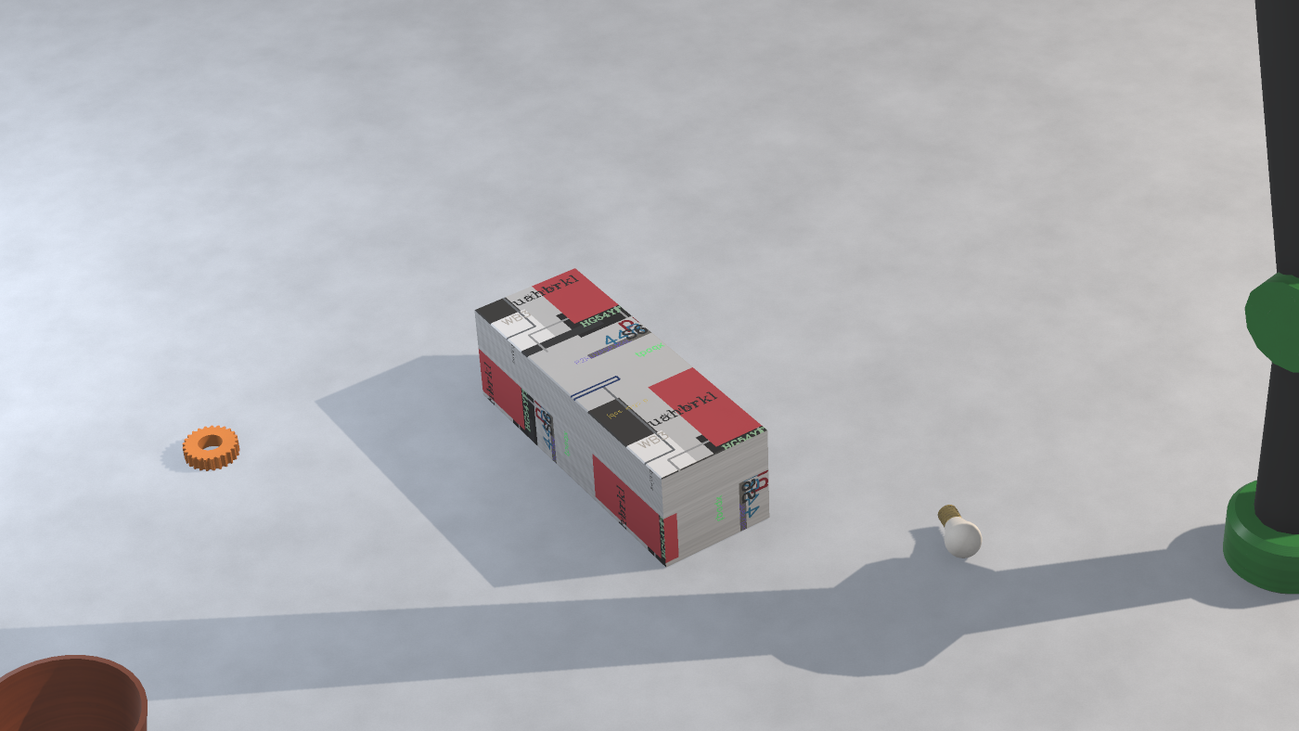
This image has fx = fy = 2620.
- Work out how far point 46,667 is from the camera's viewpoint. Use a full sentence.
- From the look of it, point 46,667 is 1.34 m from the camera.
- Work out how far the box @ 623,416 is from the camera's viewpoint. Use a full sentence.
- From the look of it, the box @ 623,416 is 1.51 m from the camera.
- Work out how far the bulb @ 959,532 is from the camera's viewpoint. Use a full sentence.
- From the look of it, the bulb @ 959,532 is 1.48 m from the camera.
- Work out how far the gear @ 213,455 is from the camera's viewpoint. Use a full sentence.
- From the look of it, the gear @ 213,455 is 1.59 m from the camera.
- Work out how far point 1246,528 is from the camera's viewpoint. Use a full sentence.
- From the look of it, point 1246,528 is 1.45 m from the camera.
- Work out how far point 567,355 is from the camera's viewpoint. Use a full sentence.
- From the look of it, point 567,355 is 1.56 m from the camera.
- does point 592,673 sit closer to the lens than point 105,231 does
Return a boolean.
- true
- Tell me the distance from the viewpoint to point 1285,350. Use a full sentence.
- Point 1285,350 sits 1.37 m from the camera.
